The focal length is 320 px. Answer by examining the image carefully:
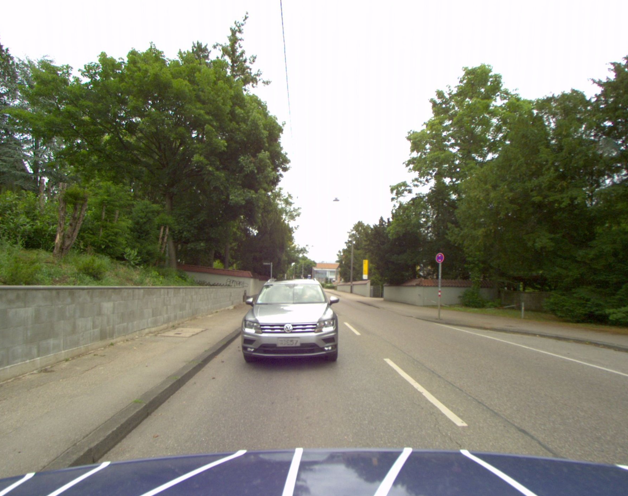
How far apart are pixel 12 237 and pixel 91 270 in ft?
7.04

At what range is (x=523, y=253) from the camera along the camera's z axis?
15.6 metres

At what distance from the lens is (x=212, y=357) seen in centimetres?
653

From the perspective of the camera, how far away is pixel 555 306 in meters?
14.2

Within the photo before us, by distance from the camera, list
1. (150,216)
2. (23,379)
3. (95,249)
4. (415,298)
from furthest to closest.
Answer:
(415,298) → (150,216) → (95,249) → (23,379)

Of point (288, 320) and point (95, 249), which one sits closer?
point (288, 320)

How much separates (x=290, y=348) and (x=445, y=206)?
24559mm

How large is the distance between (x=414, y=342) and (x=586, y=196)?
29.6 ft

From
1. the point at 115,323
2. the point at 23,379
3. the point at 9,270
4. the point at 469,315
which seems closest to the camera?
the point at 23,379

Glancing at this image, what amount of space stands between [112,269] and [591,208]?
17.6 meters

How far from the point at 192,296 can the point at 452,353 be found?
8.60 meters

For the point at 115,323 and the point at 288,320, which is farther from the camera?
the point at 115,323

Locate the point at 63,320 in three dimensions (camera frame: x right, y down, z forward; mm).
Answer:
(-4143, 1199, 5008)

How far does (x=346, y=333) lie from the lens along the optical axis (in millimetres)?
10133

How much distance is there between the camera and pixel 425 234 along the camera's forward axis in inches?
1250

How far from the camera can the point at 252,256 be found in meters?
25.7

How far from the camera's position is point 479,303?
72.2 ft

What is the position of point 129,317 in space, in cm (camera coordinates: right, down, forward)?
(-424, 159, 702)

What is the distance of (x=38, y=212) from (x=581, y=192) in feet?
67.0

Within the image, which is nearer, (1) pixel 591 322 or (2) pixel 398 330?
(2) pixel 398 330

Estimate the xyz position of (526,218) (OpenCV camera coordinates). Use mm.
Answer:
(10751, -1356, 17207)

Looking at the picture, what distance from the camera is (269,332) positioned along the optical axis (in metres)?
5.35

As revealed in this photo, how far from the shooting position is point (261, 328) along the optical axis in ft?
17.9
